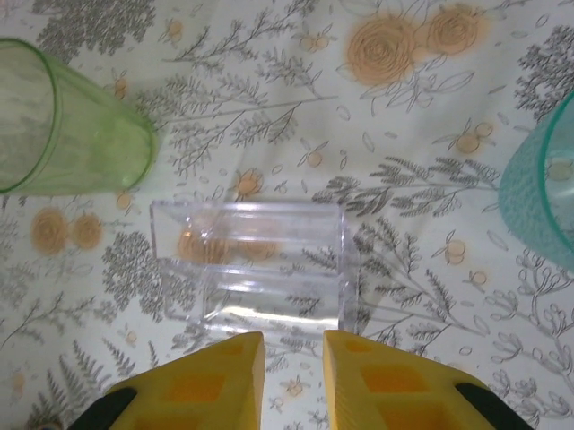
Sideways, where's the translucent green cup at column 73, row 141 compared to the fingertips in millimeters?
Left: 115 millimeters.

What's the approach-axis offset to the translucent green cup at column 73, row 141 from the fingertips in millimeters?
115 millimeters.

Looking at this wrist-camera photo, should the end effector go up or down to be pointed right at the translucent green cup at column 73, row 141?
Up.

